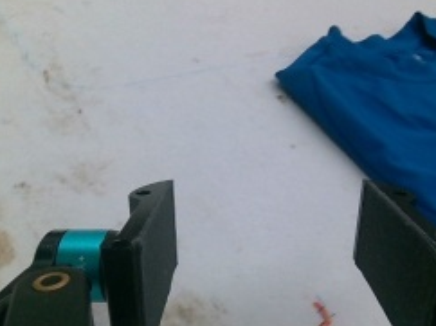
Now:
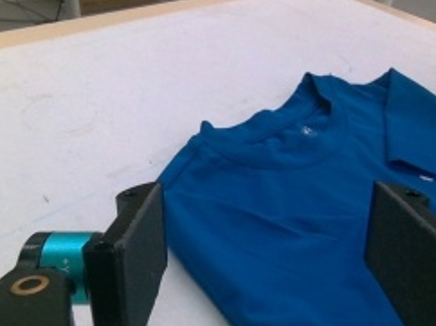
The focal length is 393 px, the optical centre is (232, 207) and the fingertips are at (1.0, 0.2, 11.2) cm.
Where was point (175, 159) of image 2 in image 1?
[307, 51]
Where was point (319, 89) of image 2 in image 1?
[427, 28]
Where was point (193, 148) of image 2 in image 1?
[324, 45]
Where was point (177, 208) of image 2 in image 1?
[323, 80]
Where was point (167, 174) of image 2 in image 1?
[301, 61]
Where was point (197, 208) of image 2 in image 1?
[338, 86]
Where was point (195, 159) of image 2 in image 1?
[325, 54]
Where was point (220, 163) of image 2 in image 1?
[346, 63]
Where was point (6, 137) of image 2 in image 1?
[151, 12]
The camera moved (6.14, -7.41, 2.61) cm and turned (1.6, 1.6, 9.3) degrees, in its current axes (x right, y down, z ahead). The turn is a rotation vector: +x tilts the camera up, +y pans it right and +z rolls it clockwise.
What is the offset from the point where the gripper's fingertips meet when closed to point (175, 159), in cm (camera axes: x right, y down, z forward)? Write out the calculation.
Same point in image 1: (307, 51)
Lens distortion: small
Without the rotation = (307, 51) rotated by (-1.6, -1.6, -9.3) degrees = (270, 55)
Disparity in y = 55 - 159 = -104 px
Pixels from centre = 55 - 207 = -152 px
Depth = (focal length * move down - pixels from centre * move ahead) / disparity = (393 * (-7.41) - (-152) * 2.61) / (-104) = (-2912.13 - (-396.72)) / (-104) = -2515.41 / (-104) = 24.2 cm
Right of the camera = (x - centre x) * depth / focal length = (175 - 232) * 24.2 / 393 = -3.5 cm
Down from the camera = (y - centre y) * depth / focal length = (159 - 207) * 24.2 / 393 = -3.0 cm
Offset = (right, down, depth) - fingertips = (-3.5, -3.0, 24.2) - (1.0, 0.2, 11.2) = (-4.5, -3.2, 13.0) cm
Would closing now pinch that exact spot? no
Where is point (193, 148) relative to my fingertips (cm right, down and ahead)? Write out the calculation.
Same point in image 1: (324, 45)
Lens distortion: small
Without the rotation = (324, 45) rotated by (-1.6, -1.6, -9.3) degrees = (286, 47)
Disparity in y = 47 - 148 = -101 px
Pixels from centre = 47 - 207 = -160 px
Depth = (focal length * move down - pixels from centre * move ahead) / disparity = (393 * (-7.41) - (-160) * 2.61) / (-101) = (-2912.13 - (-417.6)) / (-101) = -2494.53 / (-101) = 24.7 cm
Right of the camera = (x - centre x) * depth / focal length = (193 - 232) * 24.7 / 393 = -2.5 cm
Down from the camera = (y - centre y) * depth / focal length = (148 - 207) * 24.7 / 393 = -3.7 cm
Offset = (right, down, depth) - fingertips = (-2.5, -3.7, 24.7) - (1.0, 0.2, 11.2) = (-3.5, -3.9, 13.5) cm
Would closing now pinch that exact spot? no
